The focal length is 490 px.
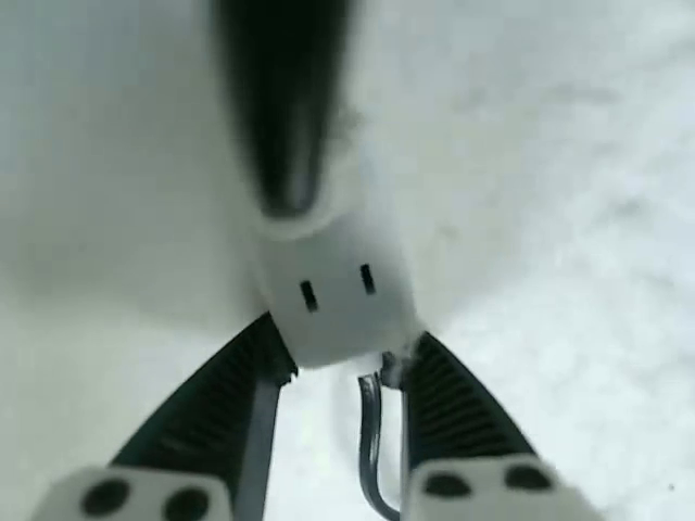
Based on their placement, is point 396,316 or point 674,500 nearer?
point 396,316

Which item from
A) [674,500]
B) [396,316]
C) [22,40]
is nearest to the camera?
[22,40]

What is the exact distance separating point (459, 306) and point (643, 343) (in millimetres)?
54

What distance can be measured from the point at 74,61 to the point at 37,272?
0.04 m

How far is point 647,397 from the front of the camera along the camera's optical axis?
140 mm

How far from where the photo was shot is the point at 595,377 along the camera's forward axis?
5.33 inches

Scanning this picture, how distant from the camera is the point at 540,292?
12.4 cm

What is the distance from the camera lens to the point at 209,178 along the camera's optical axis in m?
0.10

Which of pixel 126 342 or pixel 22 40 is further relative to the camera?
pixel 126 342

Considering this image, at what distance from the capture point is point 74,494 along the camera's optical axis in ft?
0.23

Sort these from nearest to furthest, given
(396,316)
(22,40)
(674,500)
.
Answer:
1. (22,40)
2. (396,316)
3. (674,500)

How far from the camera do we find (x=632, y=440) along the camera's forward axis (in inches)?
5.72

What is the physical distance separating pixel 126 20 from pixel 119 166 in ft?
0.09

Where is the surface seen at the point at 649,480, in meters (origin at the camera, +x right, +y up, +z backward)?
(0.096, -0.070, -0.152)

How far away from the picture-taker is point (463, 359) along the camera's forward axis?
12.8cm

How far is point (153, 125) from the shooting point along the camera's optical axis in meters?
0.10

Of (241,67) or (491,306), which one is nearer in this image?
(241,67)

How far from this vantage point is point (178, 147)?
10.1 cm

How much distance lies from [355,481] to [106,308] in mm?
81

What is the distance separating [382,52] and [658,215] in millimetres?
78

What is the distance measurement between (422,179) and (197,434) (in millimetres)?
69

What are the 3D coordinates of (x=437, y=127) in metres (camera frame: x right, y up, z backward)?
(0.021, 0.027, -0.106)

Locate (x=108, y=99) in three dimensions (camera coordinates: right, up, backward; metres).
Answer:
(-0.045, 0.030, -0.096)
